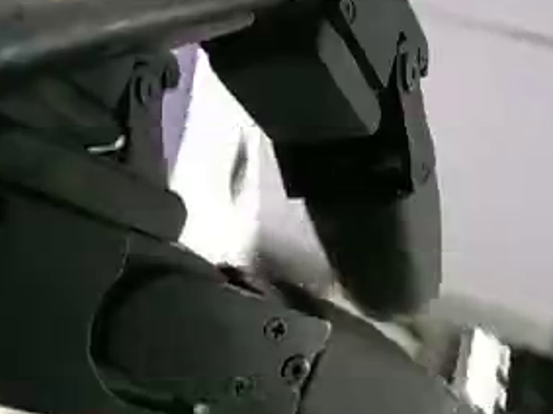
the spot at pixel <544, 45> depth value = 59.7 centimeters.
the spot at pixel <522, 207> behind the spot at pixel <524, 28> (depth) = 12.7 centimeters.
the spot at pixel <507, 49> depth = 61.0 centimeters.
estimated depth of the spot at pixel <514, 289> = 80.3 centimeters.
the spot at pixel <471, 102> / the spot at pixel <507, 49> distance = 6.2 centimeters.
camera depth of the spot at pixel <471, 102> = 65.8 centimeters.
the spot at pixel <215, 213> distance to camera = 68.3 centimeters.
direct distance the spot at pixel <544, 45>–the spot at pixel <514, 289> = 30.0 centimeters.
